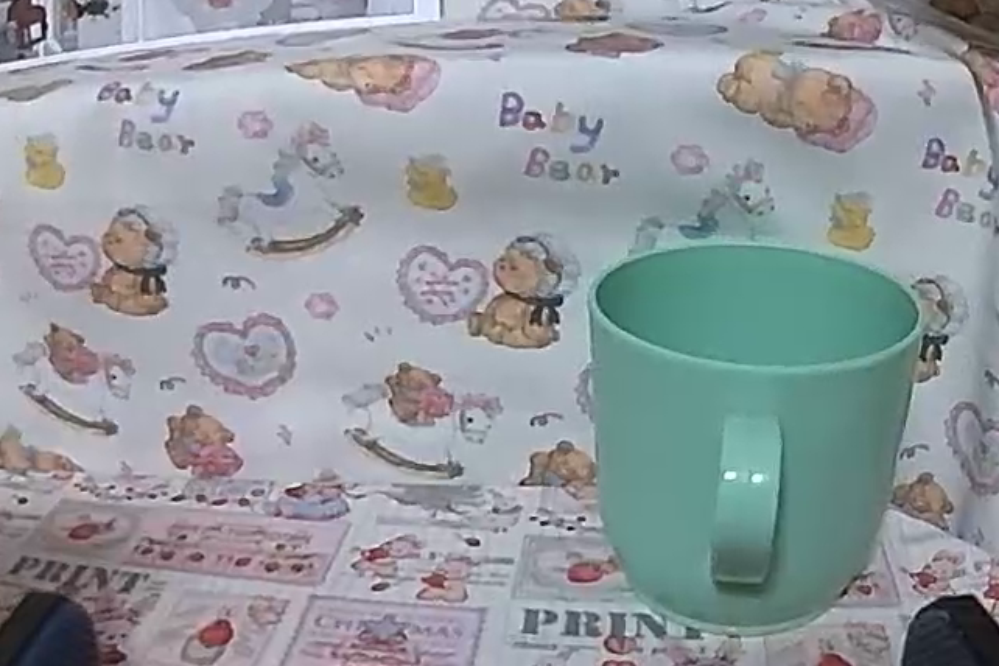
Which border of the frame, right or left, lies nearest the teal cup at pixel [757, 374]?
Right.

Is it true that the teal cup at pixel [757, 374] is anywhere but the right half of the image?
No.

